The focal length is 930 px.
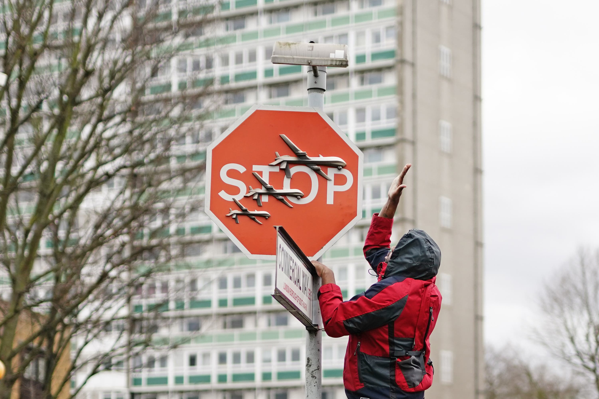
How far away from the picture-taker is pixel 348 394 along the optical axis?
4.34 meters

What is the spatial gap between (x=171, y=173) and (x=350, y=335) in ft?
41.3

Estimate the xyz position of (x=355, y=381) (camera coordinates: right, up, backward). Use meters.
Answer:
(0.26, -0.84, -4.28)

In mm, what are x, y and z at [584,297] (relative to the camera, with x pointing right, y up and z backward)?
(15217, -5238, -49939)

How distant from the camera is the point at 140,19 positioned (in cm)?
1583

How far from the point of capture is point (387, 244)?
5.14 meters

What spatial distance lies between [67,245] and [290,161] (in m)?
12.1

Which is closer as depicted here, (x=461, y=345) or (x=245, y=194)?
(x=245, y=194)

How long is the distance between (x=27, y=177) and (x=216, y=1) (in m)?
4.62

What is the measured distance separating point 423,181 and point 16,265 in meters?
44.2

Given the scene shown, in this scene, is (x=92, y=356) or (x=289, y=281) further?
(x=92, y=356)

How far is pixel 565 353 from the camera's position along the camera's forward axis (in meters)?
48.1

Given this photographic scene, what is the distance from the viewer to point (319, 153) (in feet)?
15.0

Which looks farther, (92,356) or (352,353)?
(92,356)

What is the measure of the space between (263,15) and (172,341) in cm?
2269

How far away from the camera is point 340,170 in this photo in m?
4.57

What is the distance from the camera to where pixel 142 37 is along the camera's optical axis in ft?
51.7

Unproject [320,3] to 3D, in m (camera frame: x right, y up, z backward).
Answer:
(1.35, 12.82, -61.08)

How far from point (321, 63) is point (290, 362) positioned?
54220mm

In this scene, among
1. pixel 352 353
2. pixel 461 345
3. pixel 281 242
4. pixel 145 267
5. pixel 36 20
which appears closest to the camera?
pixel 281 242

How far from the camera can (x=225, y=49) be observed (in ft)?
70.5

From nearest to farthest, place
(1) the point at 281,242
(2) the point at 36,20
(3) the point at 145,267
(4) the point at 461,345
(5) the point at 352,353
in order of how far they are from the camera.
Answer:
(1) the point at 281,242, (5) the point at 352,353, (2) the point at 36,20, (3) the point at 145,267, (4) the point at 461,345

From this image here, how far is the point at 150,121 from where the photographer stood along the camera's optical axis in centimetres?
1607
